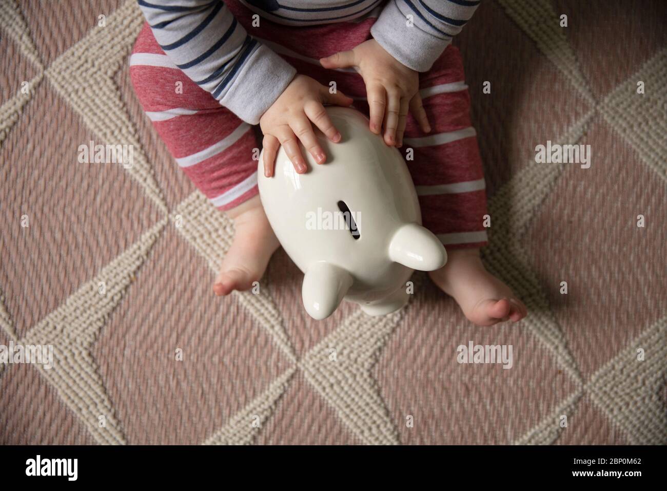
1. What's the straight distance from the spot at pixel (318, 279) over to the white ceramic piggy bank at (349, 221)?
54 mm
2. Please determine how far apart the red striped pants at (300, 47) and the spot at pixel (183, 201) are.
200 mm
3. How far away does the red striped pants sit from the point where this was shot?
648 mm
